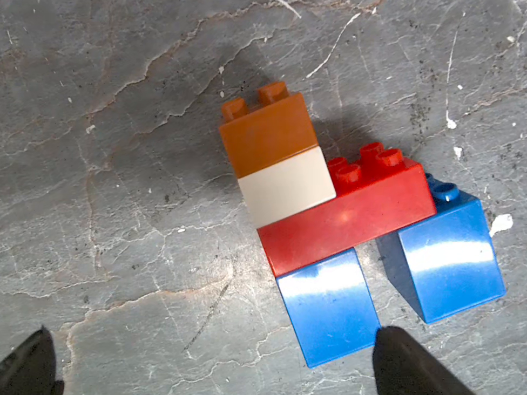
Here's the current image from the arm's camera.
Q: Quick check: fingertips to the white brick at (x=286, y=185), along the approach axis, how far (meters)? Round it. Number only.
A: 0.05
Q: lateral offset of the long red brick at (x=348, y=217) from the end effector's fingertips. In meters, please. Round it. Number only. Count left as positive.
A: -0.05
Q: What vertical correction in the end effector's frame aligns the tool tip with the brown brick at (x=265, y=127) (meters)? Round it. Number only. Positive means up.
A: 0.04
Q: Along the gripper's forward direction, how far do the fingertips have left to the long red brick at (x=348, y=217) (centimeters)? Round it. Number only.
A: 5
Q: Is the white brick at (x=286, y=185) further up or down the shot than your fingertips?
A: up
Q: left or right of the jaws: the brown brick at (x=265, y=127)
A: right
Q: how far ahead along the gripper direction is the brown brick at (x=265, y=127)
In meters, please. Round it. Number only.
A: 0.05
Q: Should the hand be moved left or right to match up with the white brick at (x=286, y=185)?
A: right
